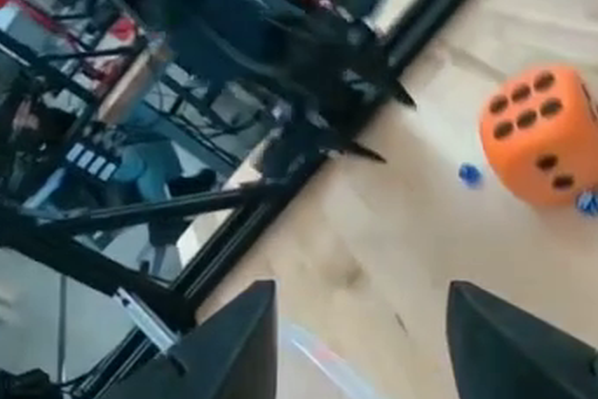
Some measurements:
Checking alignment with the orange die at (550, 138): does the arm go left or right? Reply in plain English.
Measured against the claw, the orange die at (550, 138) lies right.
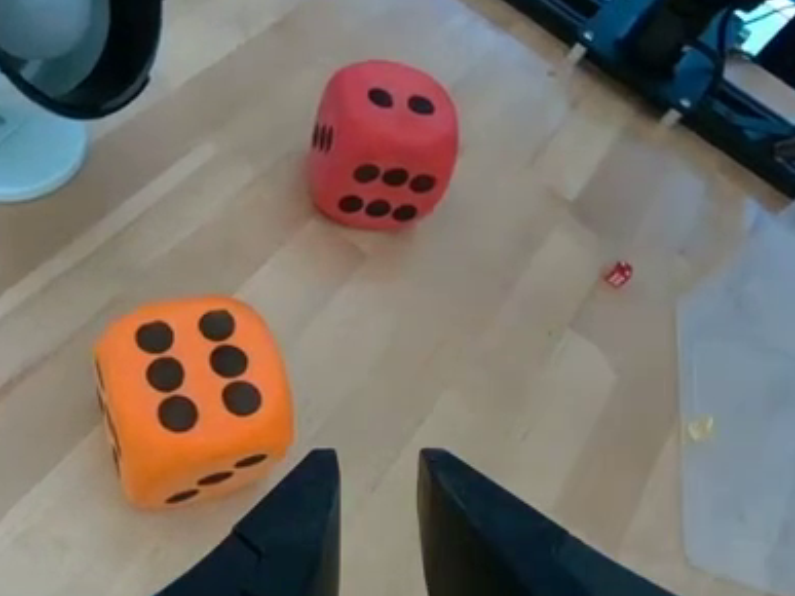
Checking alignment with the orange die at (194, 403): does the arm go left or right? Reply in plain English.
Measured against the claw, the orange die at (194, 403) lies left.
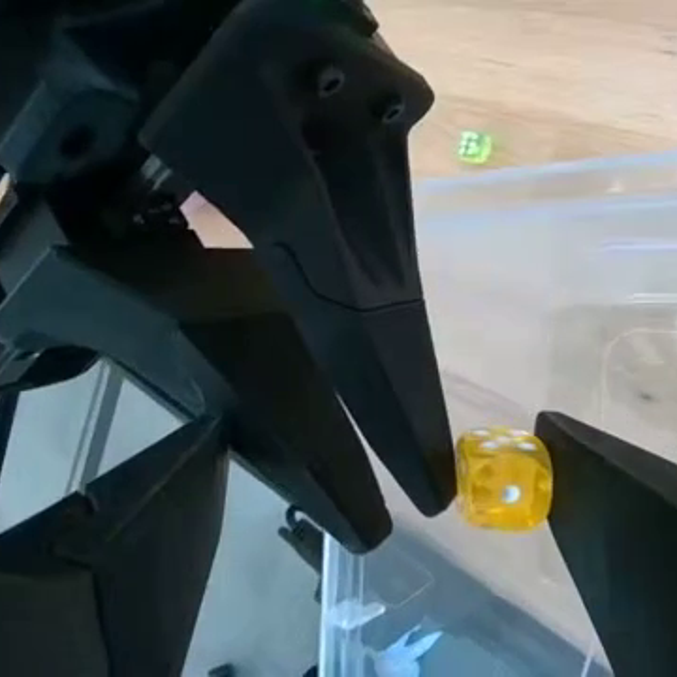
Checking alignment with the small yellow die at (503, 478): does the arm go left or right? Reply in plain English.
Measured against the claw, the small yellow die at (503, 478) lies right.
